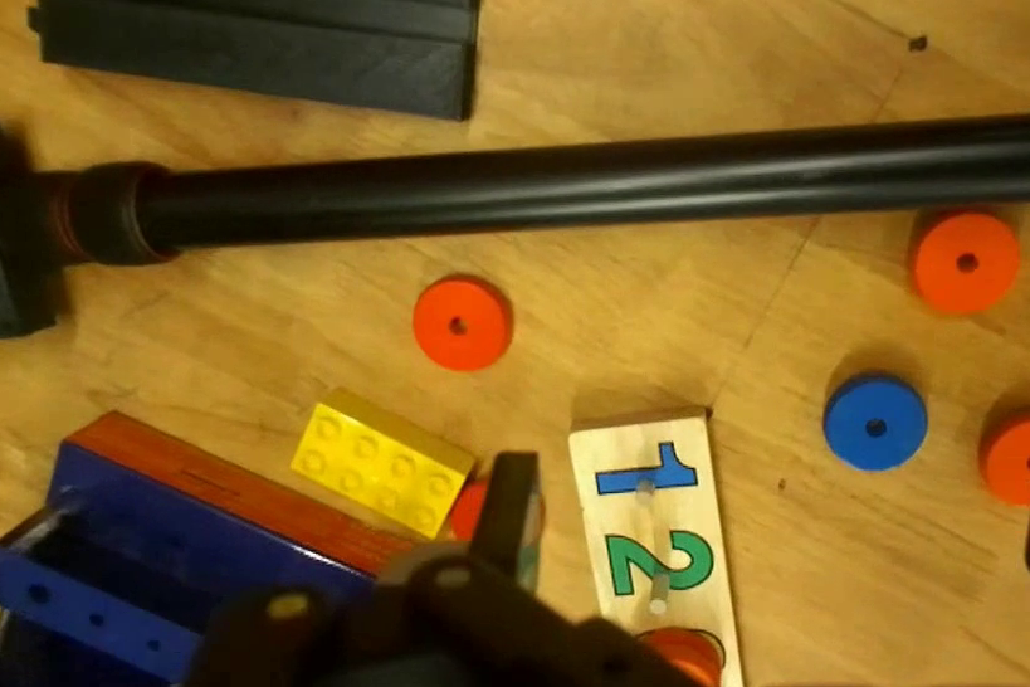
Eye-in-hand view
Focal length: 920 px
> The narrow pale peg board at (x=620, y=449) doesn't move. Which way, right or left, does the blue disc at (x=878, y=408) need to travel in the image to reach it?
Left.
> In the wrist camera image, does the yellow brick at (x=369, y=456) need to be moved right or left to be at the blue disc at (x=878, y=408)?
Right.
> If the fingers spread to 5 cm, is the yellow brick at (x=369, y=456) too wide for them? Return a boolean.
False
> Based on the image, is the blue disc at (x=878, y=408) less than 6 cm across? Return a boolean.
True
